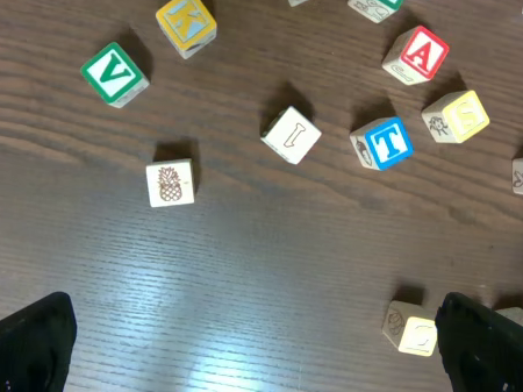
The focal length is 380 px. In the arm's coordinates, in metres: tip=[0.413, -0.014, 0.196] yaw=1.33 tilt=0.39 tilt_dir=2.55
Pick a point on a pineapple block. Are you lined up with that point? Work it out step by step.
Pineapple block: at (171, 172)
Where the gripper would land: (215, 202)
Error right in the picture ≈ -0.031 m
Error up in the picture ≈ 0.025 m
Picture right, in the arm's axes = (cos(yaw), sin(yaw)) = (cos(1.33), sin(1.33)) = (0.238, 0.971)
Picture up, in the arm's axes = (-sin(yaw), cos(yaw)) = (-0.971, 0.238)
Move = error right * picture right + error up * picture up = -0.031 * (0.238, 0.971) + 0.025 * (-0.971, 0.238) = (-0.032, -0.024) m
New position = tip + move = (0.413, -0.014) + (-0.032, -0.024) = (0.381, -0.038) m
Length of the move = sqrt((-0.032)^2 + (-0.024)^2) = 0.040 m
Lined up (within 0.02 m)? 0.040 >= 0.02, so no
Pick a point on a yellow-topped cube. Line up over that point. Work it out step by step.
Yellow-topped cube: at (186, 21)
Where the gripper would land: (215, 202)
Error right in the picture ≈ -0.021 m
Error up in the picture ≈ 0.126 m
Picture right, in the arm's axes = (cos(yaw), sin(yaw)) = (cos(1.33), sin(1.33)) = (0.238, 0.971)
Picture up, in the arm's axes = (-sin(yaw), cos(yaw)) = (-0.971, 0.238)
Move = error right * picture right + error up * picture up = -0.021 * (0.238, 0.971) + 0.126 * (-0.971, 0.238) = (-0.127, 0.010) m
New position = tip + move = (0.413, -0.014) + (-0.127, 0.010) = (0.286, -0.004) m
Length of the move = sqrt((-0.127)^2 + 0.010^2) = 0.127 m
Lined up before the move (within 0.02 m)? 0.127 >= 0.02, so no
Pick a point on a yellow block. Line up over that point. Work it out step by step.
Yellow block: at (467, 119)
Where the gripper would land: (215, 202)
Error right in the picture ≈ 0.187 m
Error up in the picture ≈ 0.066 m
Picture right, in the arm's axes = (cos(yaw), sin(yaw)) = (cos(1.33), sin(1.33)) = (0.238, 0.971)
Picture up, in the arm's axes = (-sin(yaw), cos(yaw)) = (-0.971, 0.238)
Move = error right * picture right + error up * picture up = 0.187 * (0.238, 0.971) + 0.066 * (-0.971, 0.238) = (-0.020, 0.197) m
New position = tip + move = (0.413, -0.014) + (-0.020, 0.197) = (0.393, 0.183) m
Length of the move = sqrt((-0.020)^2 + 0.197^2) = 0.198 m
Lined up before the move (within 0.02 m)? 0.198 >= 0.02, so no
